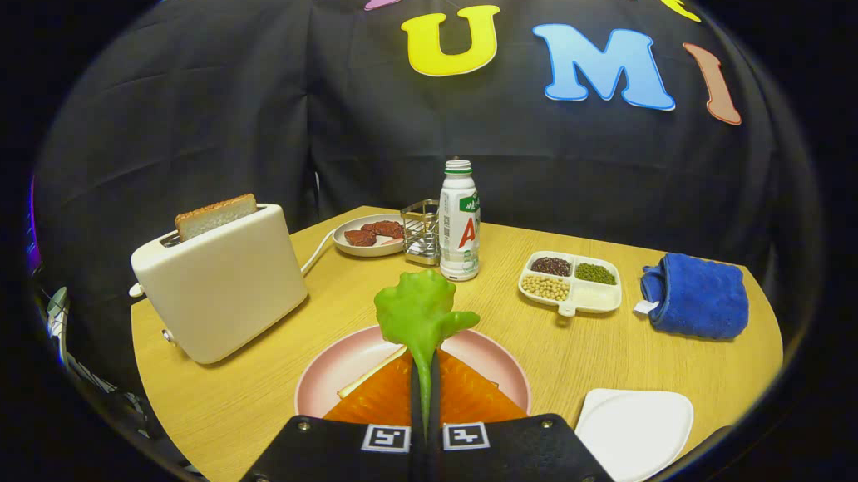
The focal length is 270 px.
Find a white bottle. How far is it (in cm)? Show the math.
Position in the image: (460, 222)
Edges: (438, 220), (479, 220)
Size in the image = 479 - 438 = 41 px
Physical size ≈ 5.9 cm
Distance = focal length * physical size / size in the image = 270 * 5.9 / 41 = 38.9 cm
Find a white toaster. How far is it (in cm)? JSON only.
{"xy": [229, 288], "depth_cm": 24.3}
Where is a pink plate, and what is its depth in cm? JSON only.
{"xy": [327, 376], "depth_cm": 22.3}
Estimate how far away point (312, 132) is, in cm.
84.4
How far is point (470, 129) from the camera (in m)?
0.630
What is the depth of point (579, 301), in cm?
30.3
